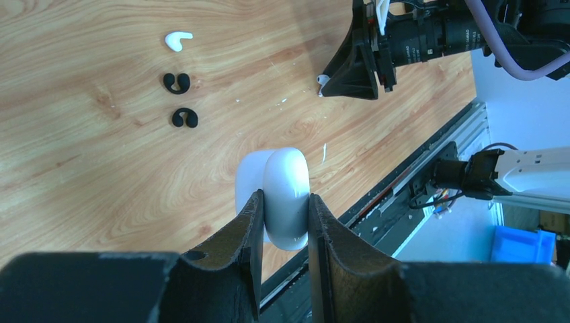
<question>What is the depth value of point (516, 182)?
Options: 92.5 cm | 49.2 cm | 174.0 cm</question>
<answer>49.2 cm</answer>
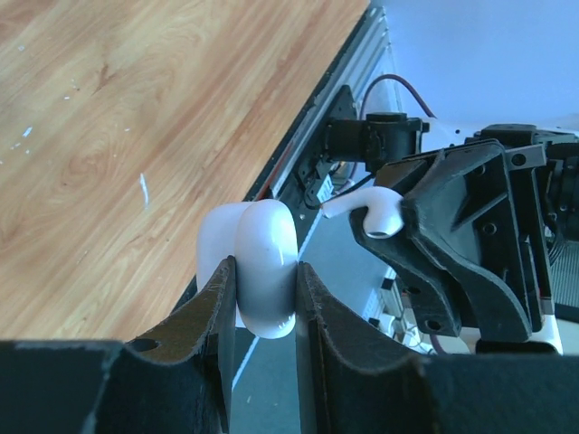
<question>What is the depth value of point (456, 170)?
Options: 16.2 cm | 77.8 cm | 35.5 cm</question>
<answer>16.2 cm</answer>
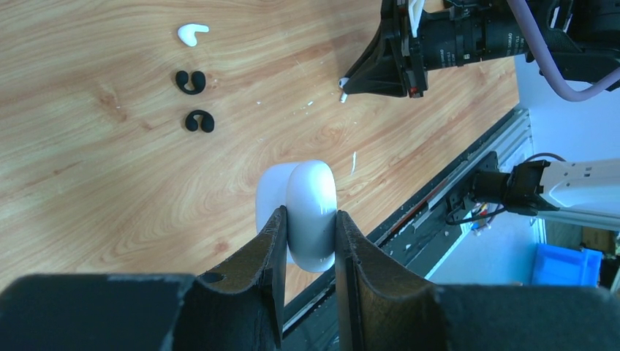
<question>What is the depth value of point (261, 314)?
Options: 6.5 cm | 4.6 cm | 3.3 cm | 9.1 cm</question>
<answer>6.5 cm</answer>
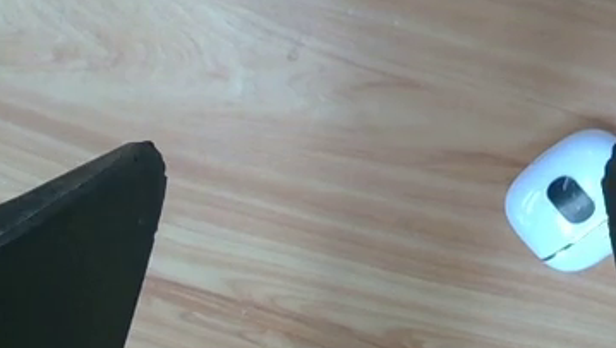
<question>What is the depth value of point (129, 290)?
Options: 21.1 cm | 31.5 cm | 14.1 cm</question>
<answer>14.1 cm</answer>
